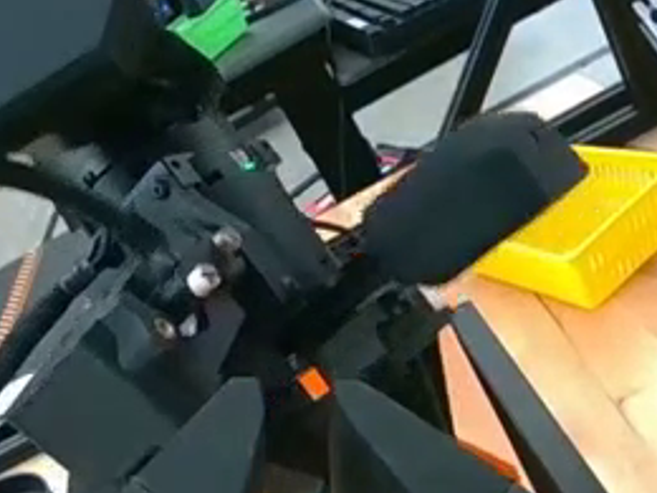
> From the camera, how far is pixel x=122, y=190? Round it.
Pixel x=122, y=190 sits about 22cm away.
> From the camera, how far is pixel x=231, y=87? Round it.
Pixel x=231, y=87 sits about 108cm away.
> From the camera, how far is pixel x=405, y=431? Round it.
Pixel x=405, y=431 sits about 9cm away.
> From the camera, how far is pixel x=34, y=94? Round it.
Pixel x=34, y=94 sits about 17cm away.
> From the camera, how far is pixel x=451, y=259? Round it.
Pixel x=451, y=259 sits about 19cm away.
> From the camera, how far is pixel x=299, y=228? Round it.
Pixel x=299, y=228 sits about 23cm away.
